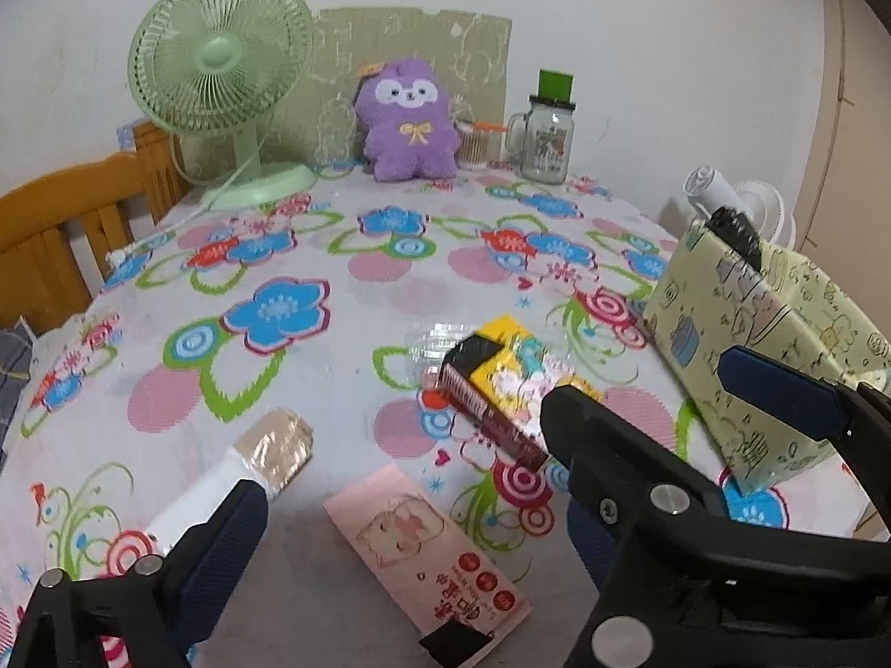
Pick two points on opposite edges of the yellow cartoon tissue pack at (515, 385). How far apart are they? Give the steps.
True size ≈ 5.3 cm
Endpoints: (479, 426), (548, 349)
Apparent size = sqrt((548 - 479)^2 + (426 - 349)^2) = 103 px
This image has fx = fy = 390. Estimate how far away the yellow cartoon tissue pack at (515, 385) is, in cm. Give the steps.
Depth = focal length * true size / apparent size = 390 * 5.3 / 103 = 20.1 cm
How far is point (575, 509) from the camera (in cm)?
7.6
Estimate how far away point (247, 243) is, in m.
0.358
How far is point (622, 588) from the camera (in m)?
0.041
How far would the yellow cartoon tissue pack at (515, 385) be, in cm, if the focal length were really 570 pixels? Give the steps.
Depth = focal length * true size / apparent size = 570 * 5.3 / 103 = 29.3 cm
